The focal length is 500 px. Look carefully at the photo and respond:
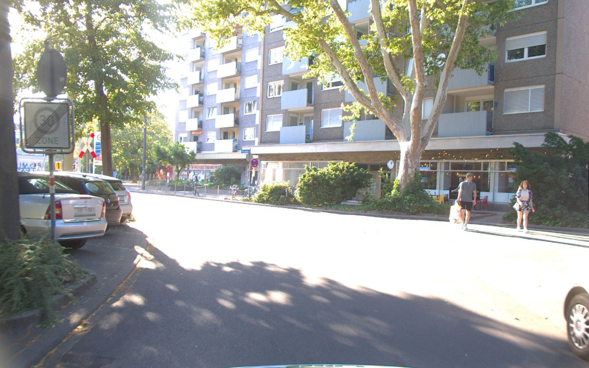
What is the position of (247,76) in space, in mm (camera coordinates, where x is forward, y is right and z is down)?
(55080, -5778, -11050)

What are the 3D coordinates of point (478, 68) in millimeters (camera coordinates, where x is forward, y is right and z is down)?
(22841, 8250, -4950)

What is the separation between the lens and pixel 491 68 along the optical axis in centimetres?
2850

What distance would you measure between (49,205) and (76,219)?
557 millimetres

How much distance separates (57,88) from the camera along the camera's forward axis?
15197mm

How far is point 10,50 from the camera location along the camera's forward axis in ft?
19.5

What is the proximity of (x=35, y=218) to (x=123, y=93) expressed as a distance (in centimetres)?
935

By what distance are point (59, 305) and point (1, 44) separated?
9.84 feet

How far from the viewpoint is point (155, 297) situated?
6452 mm

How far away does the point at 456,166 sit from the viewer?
30.0m

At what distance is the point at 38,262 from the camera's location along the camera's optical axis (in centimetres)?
557

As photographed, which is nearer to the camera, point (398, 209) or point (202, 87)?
point (398, 209)

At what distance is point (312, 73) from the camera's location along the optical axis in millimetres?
27843

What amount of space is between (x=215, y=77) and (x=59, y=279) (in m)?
56.3

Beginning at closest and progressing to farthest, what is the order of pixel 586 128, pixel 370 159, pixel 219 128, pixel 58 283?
1. pixel 58 283
2. pixel 586 128
3. pixel 370 159
4. pixel 219 128

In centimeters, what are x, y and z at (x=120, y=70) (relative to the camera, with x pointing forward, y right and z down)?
(1728, -626, -369)

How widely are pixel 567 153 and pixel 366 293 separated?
55.4 ft

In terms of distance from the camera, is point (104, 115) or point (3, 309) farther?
point (104, 115)

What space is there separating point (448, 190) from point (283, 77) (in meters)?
18.0

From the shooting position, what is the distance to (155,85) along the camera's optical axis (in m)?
17.1

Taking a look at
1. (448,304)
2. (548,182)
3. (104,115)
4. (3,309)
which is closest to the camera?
(3,309)

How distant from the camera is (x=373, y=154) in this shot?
3476cm

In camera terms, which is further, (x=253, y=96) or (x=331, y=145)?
(x=253, y=96)
